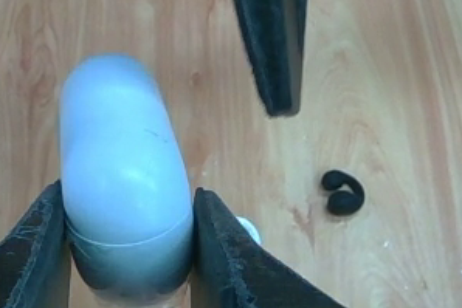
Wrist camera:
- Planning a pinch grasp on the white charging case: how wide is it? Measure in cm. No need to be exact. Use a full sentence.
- The real width of the white charging case is roughly 2 cm.
